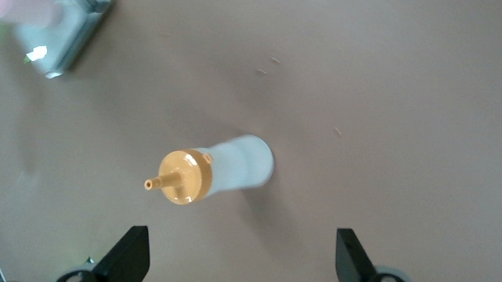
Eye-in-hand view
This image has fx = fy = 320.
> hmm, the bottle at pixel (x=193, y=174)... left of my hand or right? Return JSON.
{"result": "left"}
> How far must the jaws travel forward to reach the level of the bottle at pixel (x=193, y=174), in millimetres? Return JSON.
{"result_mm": 137}
